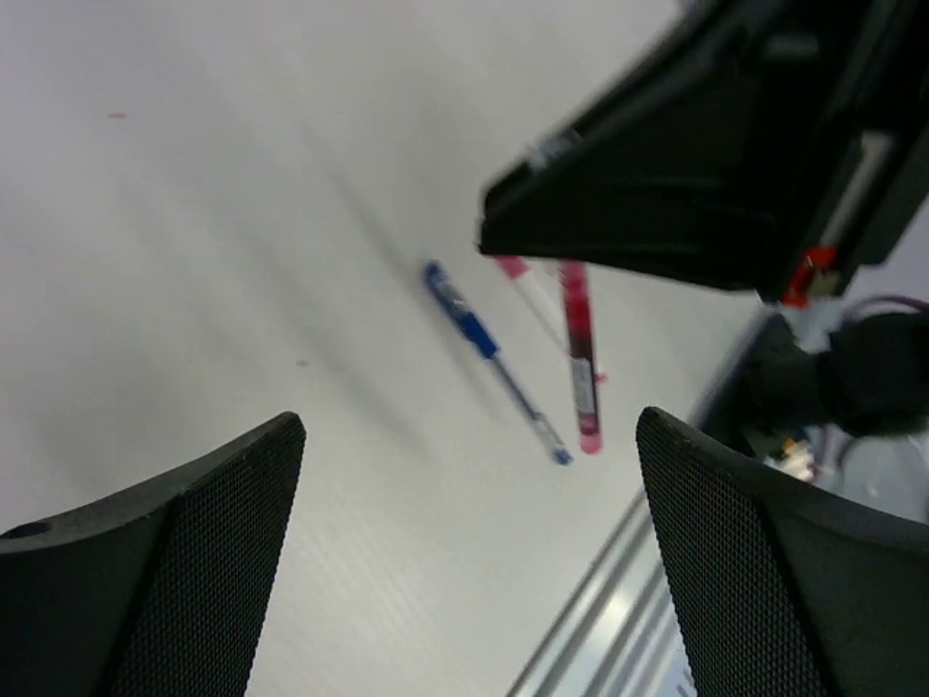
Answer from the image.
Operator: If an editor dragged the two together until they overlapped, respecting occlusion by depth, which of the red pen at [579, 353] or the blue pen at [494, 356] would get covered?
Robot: The blue pen
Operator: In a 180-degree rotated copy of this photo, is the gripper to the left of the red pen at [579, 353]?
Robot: No
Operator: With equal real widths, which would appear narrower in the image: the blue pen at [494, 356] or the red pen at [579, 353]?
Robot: The blue pen
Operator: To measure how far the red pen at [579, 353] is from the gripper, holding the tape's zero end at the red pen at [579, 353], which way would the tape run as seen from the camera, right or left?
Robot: Left
